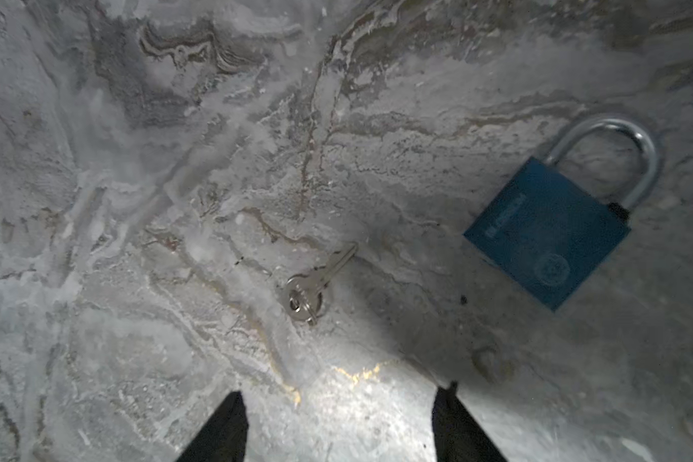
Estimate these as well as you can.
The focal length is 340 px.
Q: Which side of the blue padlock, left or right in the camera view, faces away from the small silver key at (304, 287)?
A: Right
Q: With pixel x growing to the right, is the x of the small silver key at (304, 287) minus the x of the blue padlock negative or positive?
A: Negative
